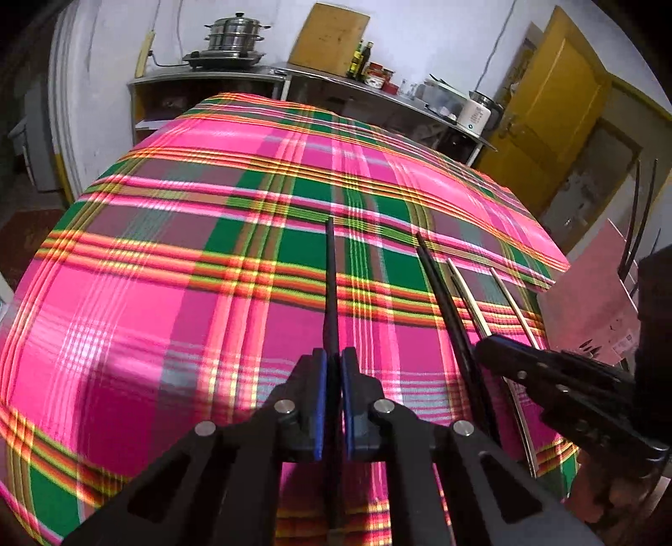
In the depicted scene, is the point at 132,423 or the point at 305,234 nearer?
the point at 132,423

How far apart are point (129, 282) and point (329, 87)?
143.0cm

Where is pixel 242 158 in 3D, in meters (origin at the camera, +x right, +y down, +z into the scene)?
(-0.090, -0.131, 0.226)

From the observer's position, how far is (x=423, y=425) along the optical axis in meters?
0.068

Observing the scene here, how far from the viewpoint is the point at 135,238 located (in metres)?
0.136

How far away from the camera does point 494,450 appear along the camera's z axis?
0.171 ft

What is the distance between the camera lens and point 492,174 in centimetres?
126.3

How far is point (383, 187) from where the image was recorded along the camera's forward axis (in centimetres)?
25.6

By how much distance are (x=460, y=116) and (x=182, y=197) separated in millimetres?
1369

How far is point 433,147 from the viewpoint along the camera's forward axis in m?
1.352

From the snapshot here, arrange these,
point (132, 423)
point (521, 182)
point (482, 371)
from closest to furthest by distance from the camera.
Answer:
point (132, 423)
point (482, 371)
point (521, 182)

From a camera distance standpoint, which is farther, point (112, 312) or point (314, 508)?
point (112, 312)

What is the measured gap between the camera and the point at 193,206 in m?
0.168

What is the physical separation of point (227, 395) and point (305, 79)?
1420 mm

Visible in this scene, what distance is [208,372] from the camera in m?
0.108

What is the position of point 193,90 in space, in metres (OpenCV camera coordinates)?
(-0.648, -0.927, 0.807)

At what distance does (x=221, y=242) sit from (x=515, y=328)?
9.85 inches
